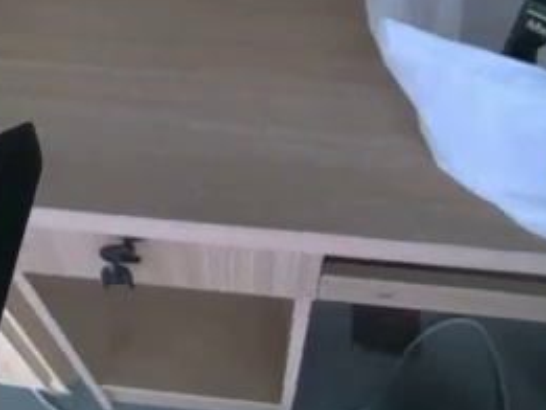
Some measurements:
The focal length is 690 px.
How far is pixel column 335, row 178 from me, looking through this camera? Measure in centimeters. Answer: 48.4 cm.
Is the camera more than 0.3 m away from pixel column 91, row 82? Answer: Yes.
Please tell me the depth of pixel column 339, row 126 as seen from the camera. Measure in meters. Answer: 0.508 m.
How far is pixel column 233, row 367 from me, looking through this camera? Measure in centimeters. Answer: 100.5 cm.
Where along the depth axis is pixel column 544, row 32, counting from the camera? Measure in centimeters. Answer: 45.6 cm.
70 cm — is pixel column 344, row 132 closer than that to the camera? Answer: Yes.
